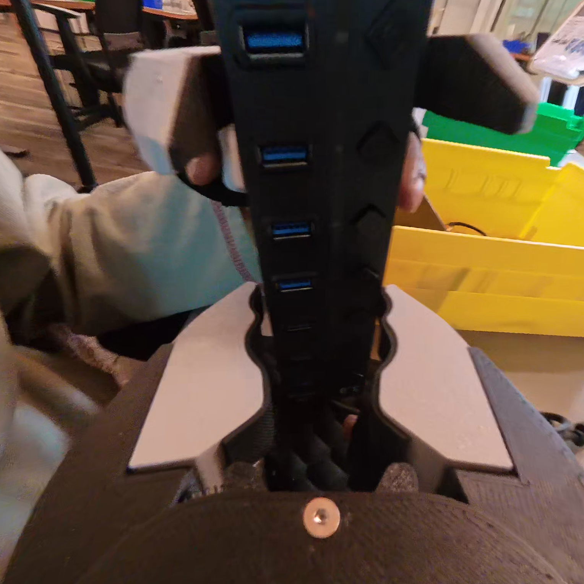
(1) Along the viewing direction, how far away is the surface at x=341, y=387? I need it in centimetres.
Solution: 15.6 cm.
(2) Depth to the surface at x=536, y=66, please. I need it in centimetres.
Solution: 82.6 cm.
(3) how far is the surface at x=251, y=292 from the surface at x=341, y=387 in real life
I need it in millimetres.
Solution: 74 mm.
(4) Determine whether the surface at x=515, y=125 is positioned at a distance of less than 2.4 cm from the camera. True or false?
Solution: False.
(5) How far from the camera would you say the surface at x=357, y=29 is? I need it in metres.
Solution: 0.066 m.
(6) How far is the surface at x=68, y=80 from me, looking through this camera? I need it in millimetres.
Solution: 2729 mm.
